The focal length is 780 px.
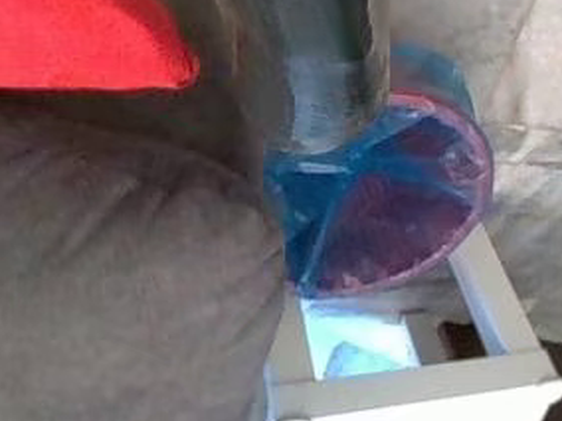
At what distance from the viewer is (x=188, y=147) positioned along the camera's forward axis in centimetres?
40.9

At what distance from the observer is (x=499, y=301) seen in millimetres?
993

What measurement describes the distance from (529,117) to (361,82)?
1048 mm

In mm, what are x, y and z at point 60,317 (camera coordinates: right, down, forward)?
(-89, 43, 352)

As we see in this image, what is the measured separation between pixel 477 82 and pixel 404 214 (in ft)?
0.875

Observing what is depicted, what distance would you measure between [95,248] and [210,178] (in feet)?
0.199

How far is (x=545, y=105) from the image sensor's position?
3.462 ft

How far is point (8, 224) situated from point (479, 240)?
0.826m

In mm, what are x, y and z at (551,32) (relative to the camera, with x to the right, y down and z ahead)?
(348, -230, 964)

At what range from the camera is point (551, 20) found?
0.950 m

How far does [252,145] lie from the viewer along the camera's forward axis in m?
0.471

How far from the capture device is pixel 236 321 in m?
0.387

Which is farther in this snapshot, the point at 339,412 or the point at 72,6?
the point at 339,412

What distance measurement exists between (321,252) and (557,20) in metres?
0.433

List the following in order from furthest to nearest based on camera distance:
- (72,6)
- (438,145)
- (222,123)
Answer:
1. (438,145)
2. (222,123)
3. (72,6)

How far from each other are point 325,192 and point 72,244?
480mm

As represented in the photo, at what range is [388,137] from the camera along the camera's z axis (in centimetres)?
79.4

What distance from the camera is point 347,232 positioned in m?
0.868

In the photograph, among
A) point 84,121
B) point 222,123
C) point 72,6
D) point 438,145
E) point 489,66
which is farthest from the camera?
point 489,66

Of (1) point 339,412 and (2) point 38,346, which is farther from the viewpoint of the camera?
(1) point 339,412

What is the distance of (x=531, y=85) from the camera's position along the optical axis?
3.361 ft

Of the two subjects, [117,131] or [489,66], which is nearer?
[117,131]

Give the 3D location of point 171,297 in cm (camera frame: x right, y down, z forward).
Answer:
(-4.6, 3.7, 36.2)
